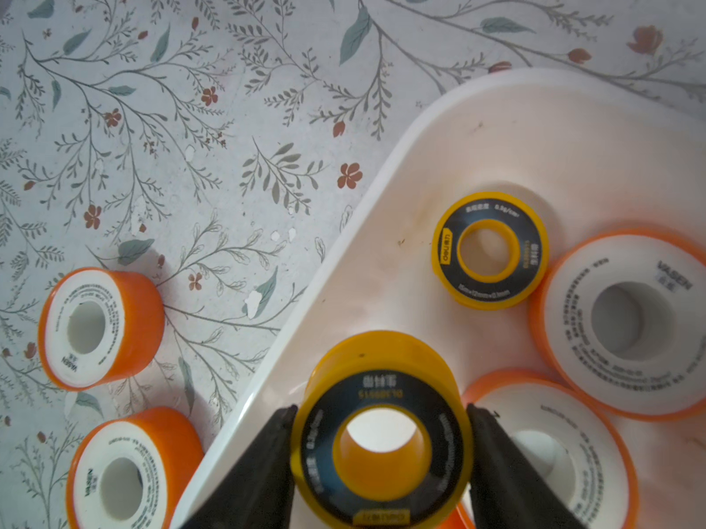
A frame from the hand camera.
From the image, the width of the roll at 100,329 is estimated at 0.078 metres.
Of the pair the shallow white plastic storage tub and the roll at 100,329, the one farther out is the roll.
